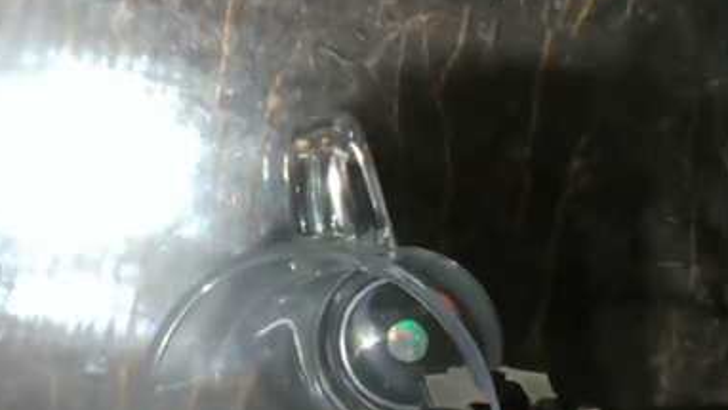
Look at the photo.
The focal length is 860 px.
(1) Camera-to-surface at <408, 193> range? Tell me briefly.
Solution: That's 15.7 inches.
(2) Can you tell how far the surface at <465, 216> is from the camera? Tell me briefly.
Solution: Roughly 16.0 inches from the viewpoint.
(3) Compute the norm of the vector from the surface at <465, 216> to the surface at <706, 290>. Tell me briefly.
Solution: Approximately 5.0 inches.
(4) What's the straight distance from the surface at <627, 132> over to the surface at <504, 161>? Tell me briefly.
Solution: Somewhere around 2.5 inches.
